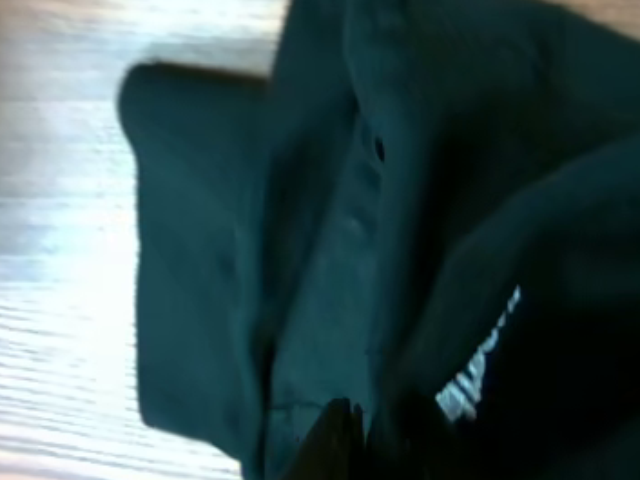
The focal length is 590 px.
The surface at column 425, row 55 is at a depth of 192 millimeters.
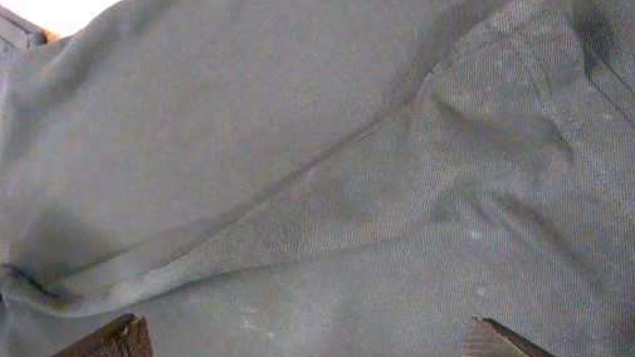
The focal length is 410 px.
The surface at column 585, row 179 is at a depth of 168 millimeters.
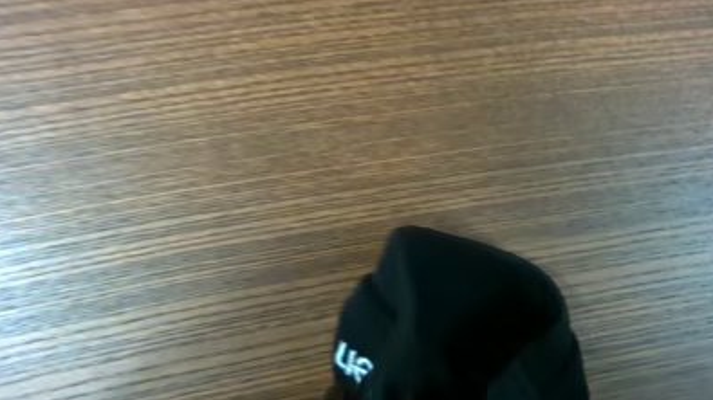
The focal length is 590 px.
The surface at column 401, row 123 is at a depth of 190 millimeters.
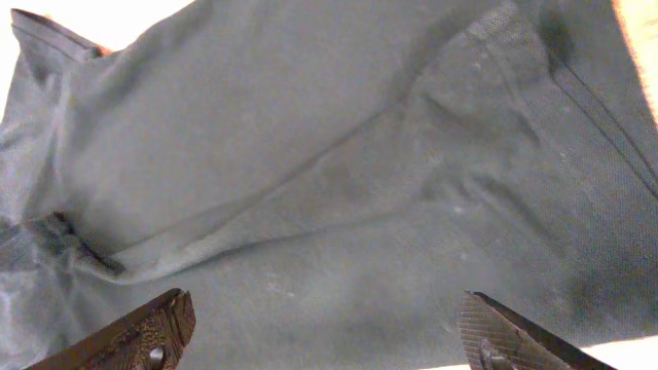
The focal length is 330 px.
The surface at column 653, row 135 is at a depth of 148 millimeters.
